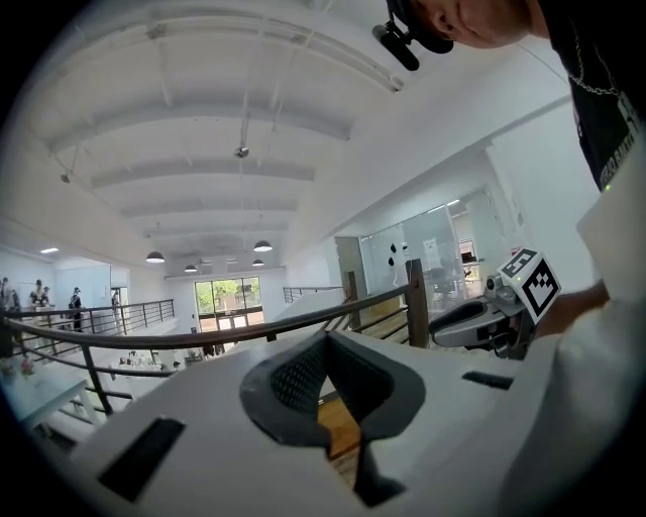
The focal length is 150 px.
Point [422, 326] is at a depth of 1.682 m.
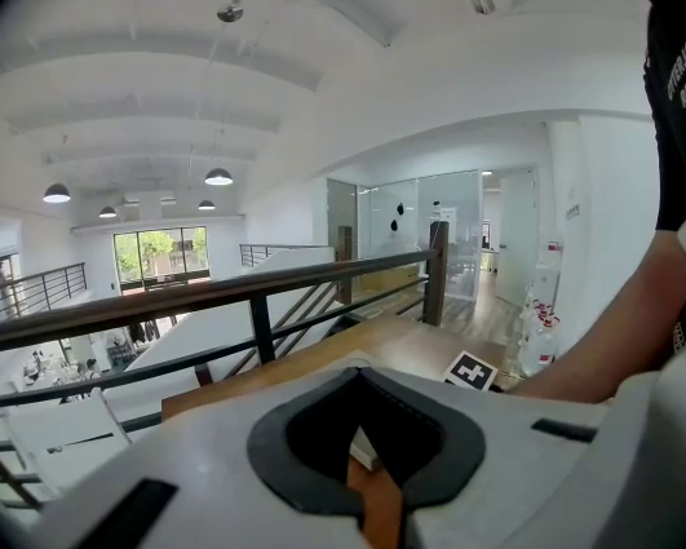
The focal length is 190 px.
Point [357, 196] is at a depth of 4.654 m.
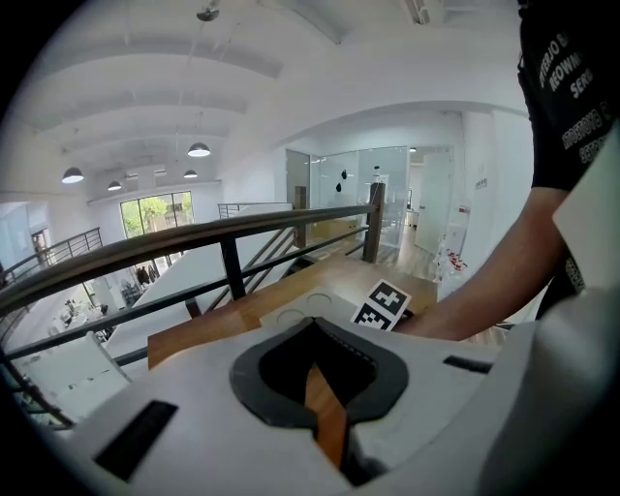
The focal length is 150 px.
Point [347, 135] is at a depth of 3.077 m.
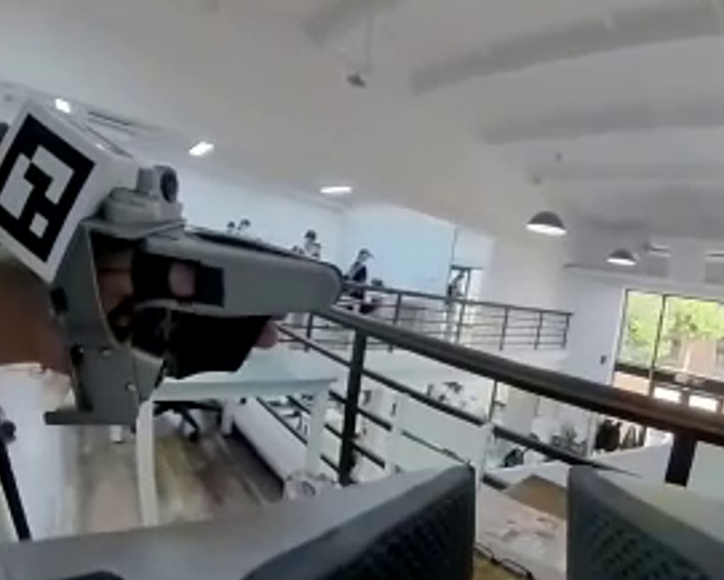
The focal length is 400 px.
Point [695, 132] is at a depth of 3.689 m.
